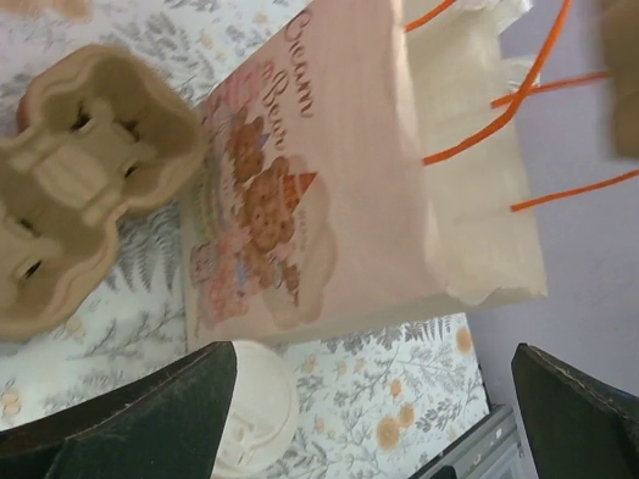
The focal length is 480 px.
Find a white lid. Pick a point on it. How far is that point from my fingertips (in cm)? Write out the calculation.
Where the fingertips would meet: at (375, 354), depth ≈ 14.9 cm
White lid: at (260, 427), depth ≈ 31.5 cm
Ahead = object depth − fingertip depth = 31.5 − 14.9 = 16.6 cm
Right of the fingertips ≈ -7.7 cm
Down from the fingertips ≈ 6.8 cm
Distance = √(ahead² + right² + down²) = √(16.6² + (-7.7)² + 6.8²) = 19.5 cm
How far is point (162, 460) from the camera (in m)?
0.100
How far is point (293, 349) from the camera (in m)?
0.489
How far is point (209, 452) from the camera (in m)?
0.128
